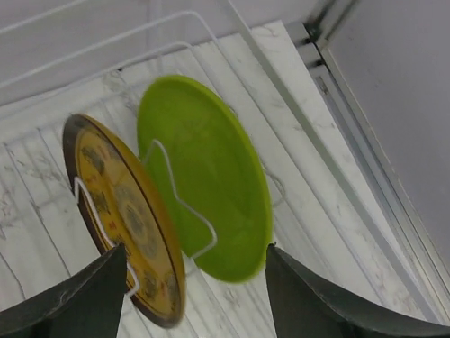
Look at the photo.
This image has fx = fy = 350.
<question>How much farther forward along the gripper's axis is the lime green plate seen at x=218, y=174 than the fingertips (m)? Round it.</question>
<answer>0.08m</answer>
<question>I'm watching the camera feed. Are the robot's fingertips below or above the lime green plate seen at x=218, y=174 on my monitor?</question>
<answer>below</answer>
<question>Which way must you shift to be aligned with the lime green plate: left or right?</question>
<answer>right</answer>
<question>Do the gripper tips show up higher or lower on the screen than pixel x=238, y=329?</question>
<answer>higher</answer>
